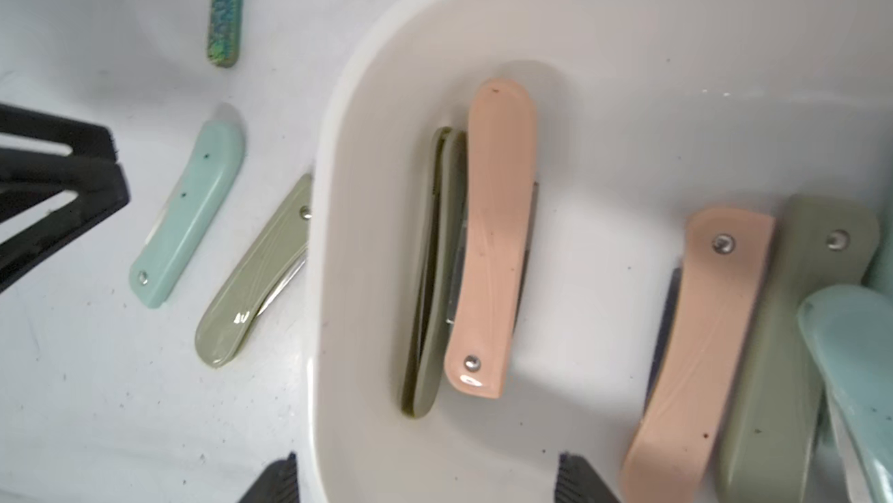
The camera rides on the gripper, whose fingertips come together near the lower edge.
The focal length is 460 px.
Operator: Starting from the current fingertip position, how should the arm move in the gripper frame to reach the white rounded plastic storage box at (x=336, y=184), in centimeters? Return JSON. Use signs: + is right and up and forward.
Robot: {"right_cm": -2.5, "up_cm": 4.1, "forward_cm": 5.4}
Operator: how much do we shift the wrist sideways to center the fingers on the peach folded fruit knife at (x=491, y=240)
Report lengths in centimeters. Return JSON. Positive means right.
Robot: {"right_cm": 2.1}
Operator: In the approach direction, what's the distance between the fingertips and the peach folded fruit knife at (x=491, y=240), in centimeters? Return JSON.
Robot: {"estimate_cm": 7.4}
